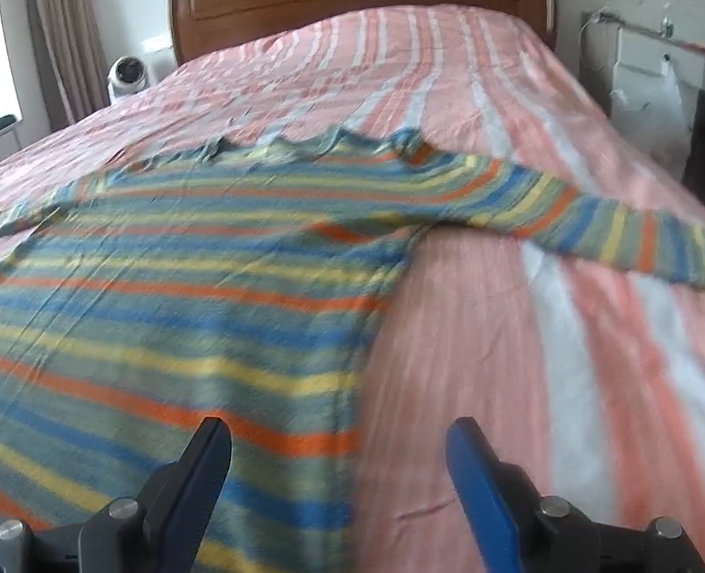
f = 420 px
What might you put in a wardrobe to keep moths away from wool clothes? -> Cedar blocks or lavender
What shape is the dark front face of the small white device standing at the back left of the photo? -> Round
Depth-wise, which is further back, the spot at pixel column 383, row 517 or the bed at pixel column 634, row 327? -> bed at pixel column 634, row 327
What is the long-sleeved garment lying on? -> A bed
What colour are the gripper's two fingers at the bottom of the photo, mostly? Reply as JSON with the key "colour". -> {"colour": "black"}
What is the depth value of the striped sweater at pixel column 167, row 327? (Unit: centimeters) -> 20.5
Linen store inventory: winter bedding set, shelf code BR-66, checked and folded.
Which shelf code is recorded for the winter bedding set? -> The winter bedding set has shelf code BR-66.
